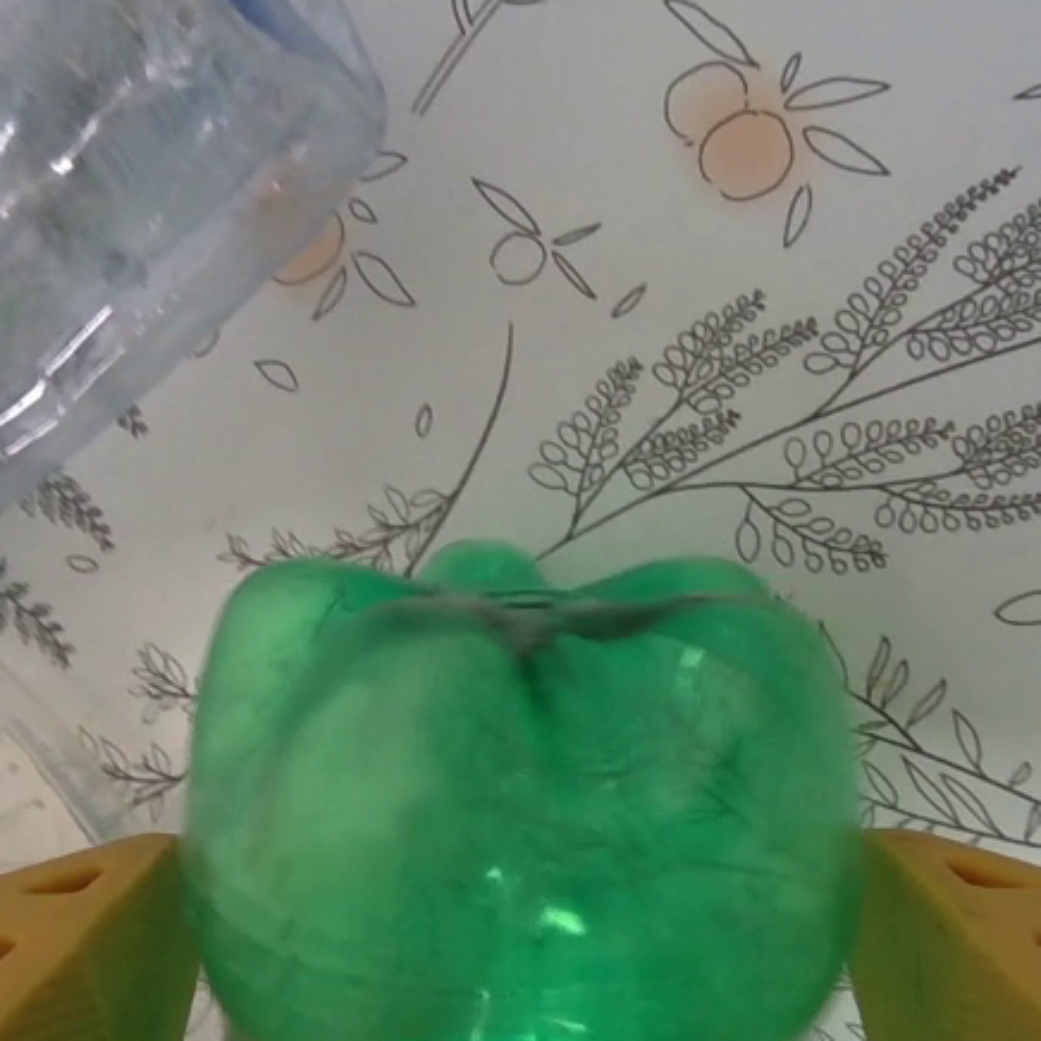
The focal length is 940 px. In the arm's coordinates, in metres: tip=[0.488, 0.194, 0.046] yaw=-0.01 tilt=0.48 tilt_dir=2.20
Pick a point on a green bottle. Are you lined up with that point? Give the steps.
Green bottle: at (524, 851)
Where the gripper would land: (524, 882)
Error right in the image ≈ 0.006 m
Error up in the image ≈ 0.011 m
Image right, in the arm's axes = (cos(yaw), sin(yaw)) = (cos(-0.01), sin(-0.01)) = (1.000, -0.010)
Image up, in the arm's axes = (-sin(yaw), cos(yaw)) = (0.010, 1.000)
Move = error right × image right + error up × image up = 0.006 × (1.000, -0.010) + 0.011 × (0.010, 1.000) = (0.006, 0.011) m
Target = tip + move = (0.488, 0.194) + (0.006, 0.011) = (0.494, 0.205) m
Length of the move = √(0.006² + 0.011²) = 0.013 m
Lined up (within 0.02 m)? 0.013 < 0.02, so yes
